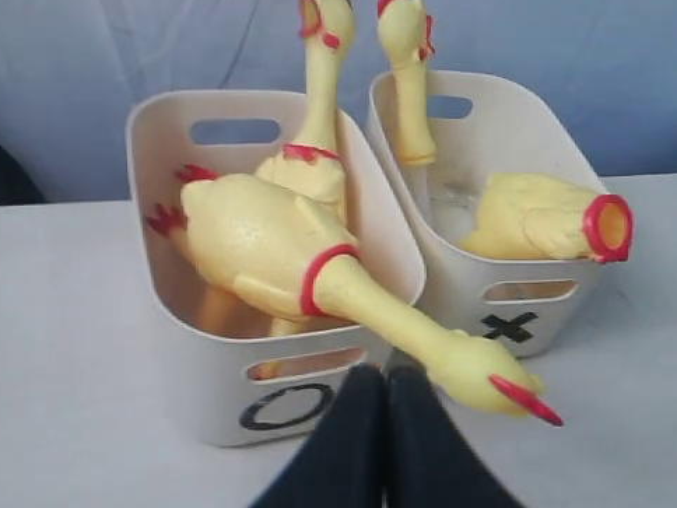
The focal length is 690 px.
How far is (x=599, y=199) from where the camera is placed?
48.5 centimetres

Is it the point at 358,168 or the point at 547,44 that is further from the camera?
the point at 547,44

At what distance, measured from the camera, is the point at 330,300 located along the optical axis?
16.38 inches

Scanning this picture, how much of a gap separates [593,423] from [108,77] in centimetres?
58.6

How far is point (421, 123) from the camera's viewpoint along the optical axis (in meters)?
0.640

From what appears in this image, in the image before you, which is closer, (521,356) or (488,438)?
(488,438)

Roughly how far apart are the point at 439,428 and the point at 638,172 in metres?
1.043

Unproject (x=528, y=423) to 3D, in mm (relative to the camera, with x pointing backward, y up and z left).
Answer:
(-569, -140, -157)

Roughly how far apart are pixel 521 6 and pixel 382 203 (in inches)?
15.26

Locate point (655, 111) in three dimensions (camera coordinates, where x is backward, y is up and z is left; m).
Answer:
(-0.934, 0.198, -0.441)

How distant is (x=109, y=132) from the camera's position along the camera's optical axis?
2.608ft

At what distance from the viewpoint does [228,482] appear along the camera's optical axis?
495 mm

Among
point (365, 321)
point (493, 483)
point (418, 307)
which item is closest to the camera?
point (493, 483)

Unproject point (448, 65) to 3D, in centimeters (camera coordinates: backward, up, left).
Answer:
(-80.7, 22.5, -13.1)

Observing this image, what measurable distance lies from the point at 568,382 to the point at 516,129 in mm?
249

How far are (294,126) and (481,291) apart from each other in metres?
0.218

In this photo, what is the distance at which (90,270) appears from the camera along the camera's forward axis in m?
0.602

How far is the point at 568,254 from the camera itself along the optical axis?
48.9 centimetres

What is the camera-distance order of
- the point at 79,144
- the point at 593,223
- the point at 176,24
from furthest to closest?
the point at 79,144, the point at 176,24, the point at 593,223

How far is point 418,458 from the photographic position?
0.283 ft

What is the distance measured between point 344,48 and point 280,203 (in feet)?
0.614

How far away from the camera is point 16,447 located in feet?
1.605

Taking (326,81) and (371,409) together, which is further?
(326,81)
